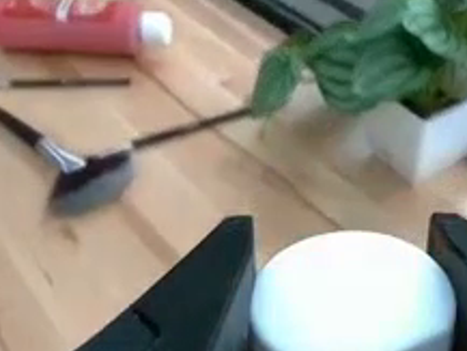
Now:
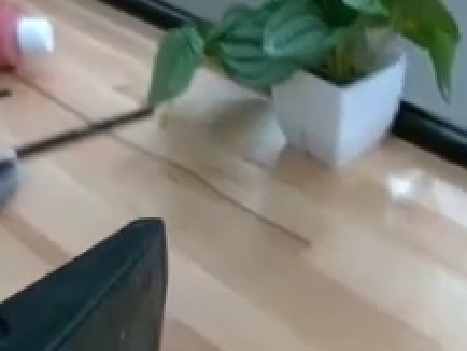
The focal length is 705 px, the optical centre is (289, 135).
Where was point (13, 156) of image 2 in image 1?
[131, 147]
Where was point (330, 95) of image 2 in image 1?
[413, 125]
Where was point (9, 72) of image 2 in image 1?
[131, 60]
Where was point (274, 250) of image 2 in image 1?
hidden
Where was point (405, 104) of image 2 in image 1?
out of view
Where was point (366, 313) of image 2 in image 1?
hidden
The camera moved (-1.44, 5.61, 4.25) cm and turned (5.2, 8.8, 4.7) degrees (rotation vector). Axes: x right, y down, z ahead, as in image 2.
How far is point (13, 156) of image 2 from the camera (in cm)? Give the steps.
In image 1: (131, 147)
Lens distortion: small
Without the rotation = (131, 147) rotated by (-5.2, -8.8, -4.7) degrees = (15, 232)
Parallax in y = 232 − 156 = 76 px
Pixels from centre = 232 − 135 = 97 px
Depth = (focal length × move down − pixels from centre × move ahead) ÷ parallax = (705 × 5.61 − 97 × 4.25) ÷ 76 = (3955.05 − 412.25) ÷ 76 = 3542.8 ÷ 76 = 46.6 cm
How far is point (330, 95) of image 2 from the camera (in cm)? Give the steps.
In image 1: (413, 125)
Lens distortion: small
Without the rotation = (413, 125) rotated by (-5.2, -8.8, -4.7) degrees = (305, 183)
Parallax in y = 183 − 95 = 88 px
Pixels from centre = 183 − 135 = 48 px
Depth = (focal length × move down − pixels from centre × move ahead) ÷ parallax = (705 × 5.61 − 48 × 4.25) ÷ 88 = (3955.05 − 204) ÷ 88 = 3751.05 ÷ 88 = 42.6 cm
